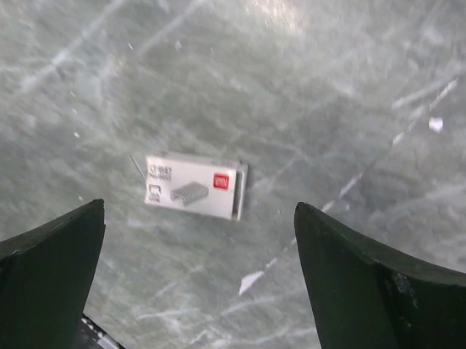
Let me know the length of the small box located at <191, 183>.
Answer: I'd say 0.057m.
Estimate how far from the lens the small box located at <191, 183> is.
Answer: Looks like 0.190m.
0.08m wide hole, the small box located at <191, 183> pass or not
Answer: Yes.
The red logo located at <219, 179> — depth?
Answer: Roughly 0.185m from the viewpoint.
